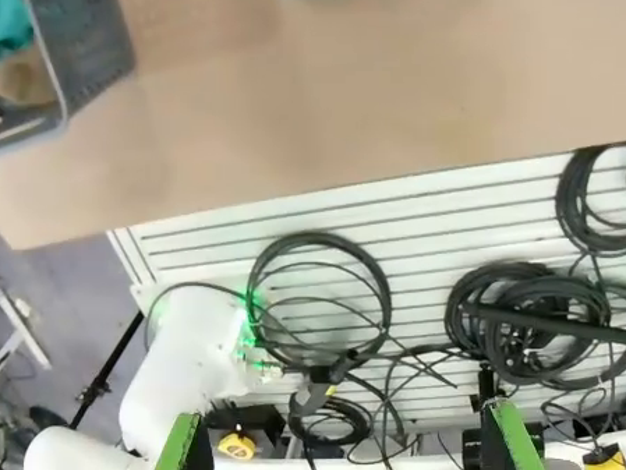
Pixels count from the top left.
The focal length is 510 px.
range delta the surface at [17, 267] minus the surface at [280, 285] (centimeters) ... 121.2
depth difference (the surface at [395, 267] farther than the surface at [211, 80]) (centimeters) ... 25.1
the surface at [293, 441] distance from viewpoint (centimeters) ... 94.2
the surface at [110, 413] depth (from camera) (centimeters) ... 242.6
distance between the surface at [349, 28] and the surface at [395, 267] (centimeters) ... 37.5
